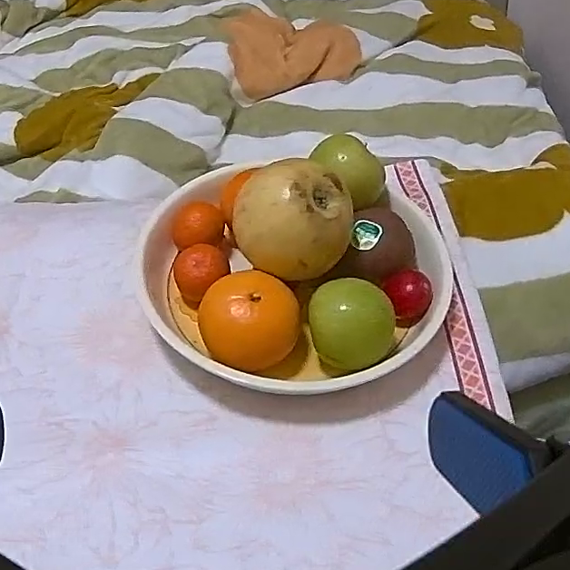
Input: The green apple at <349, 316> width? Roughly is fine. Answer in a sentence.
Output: From the image, the width of the green apple at <349, 316> is estimated at 2 inches.
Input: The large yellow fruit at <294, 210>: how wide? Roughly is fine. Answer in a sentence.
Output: The large yellow fruit at <294, 210> measures 3 inches across.
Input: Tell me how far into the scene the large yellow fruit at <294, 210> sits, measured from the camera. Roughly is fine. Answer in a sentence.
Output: Seen from the camera, the large yellow fruit at <294, 210> lies at a depth of 15 inches.
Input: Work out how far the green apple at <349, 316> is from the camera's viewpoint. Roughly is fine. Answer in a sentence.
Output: From the viewpoint of this photo, the green apple at <349, 316> is 14 inches away.
